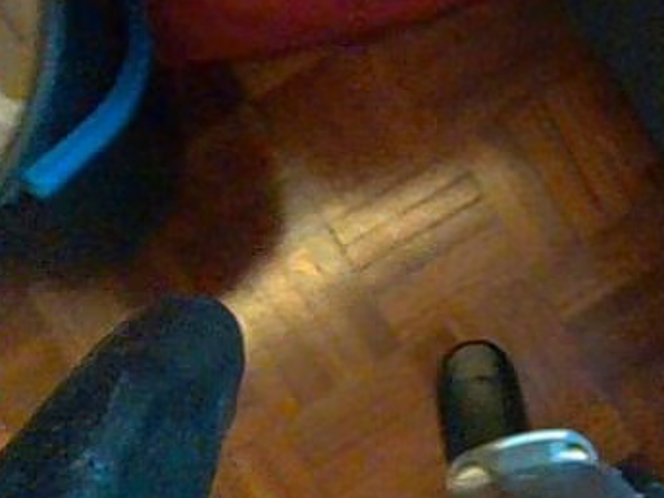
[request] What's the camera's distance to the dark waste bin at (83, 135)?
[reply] 40.3 centimeters.
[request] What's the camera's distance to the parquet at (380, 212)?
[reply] 64.7 centimeters.
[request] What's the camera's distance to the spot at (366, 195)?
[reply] 64.9 centimeters.
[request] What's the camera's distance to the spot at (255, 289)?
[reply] 65.2 centimeters.
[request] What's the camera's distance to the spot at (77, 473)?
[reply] 6.5 centimeters.
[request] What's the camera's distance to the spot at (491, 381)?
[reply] 60.1 centimeters.
